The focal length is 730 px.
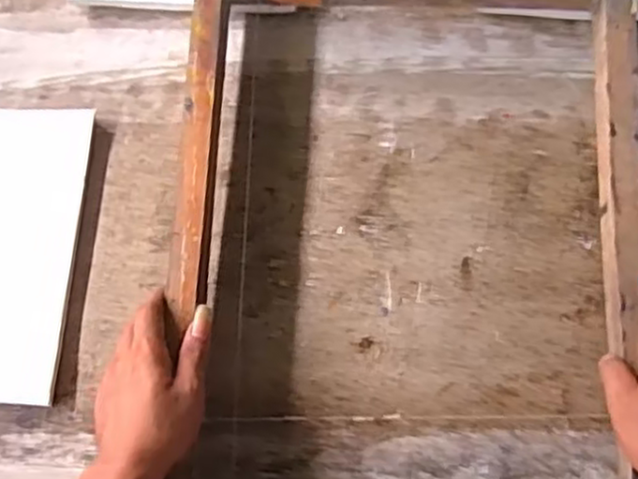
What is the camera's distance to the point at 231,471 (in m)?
0.60

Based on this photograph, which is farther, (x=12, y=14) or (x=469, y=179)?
(x=12, y=14)

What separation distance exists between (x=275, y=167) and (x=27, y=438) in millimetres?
320

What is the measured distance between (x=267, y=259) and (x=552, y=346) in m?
0.26

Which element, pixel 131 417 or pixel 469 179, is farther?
pixel 469 179

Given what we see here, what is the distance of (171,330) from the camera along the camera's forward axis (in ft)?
1.94

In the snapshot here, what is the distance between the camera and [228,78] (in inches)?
27.37

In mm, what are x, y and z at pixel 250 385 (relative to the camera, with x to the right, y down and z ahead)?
(-59, 127, 634)

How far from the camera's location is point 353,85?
0.69 metres

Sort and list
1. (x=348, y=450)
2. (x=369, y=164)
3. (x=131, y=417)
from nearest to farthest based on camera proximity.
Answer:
(x=131, y=417) → (x=348, y=450) → (x=369, y=164)

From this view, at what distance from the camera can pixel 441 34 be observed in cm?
70.1

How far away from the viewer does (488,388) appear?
2.012 feet

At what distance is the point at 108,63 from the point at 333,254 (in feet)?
0.96

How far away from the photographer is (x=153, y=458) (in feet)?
1.72

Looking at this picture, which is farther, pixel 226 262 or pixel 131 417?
pixel 226 262

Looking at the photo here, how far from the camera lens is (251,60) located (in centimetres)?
70.4

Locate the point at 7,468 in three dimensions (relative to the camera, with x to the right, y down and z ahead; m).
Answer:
(-0.263, 0.193, 0.626)

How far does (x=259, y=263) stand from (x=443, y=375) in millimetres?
192

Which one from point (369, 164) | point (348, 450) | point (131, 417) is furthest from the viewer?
point (369, 164)

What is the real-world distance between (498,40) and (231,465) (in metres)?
0.46

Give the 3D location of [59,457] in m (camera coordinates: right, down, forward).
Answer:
(-0.220, 0.185, 0.627)

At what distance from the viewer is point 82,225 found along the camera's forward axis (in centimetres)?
66.5

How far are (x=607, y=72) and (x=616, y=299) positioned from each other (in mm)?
198
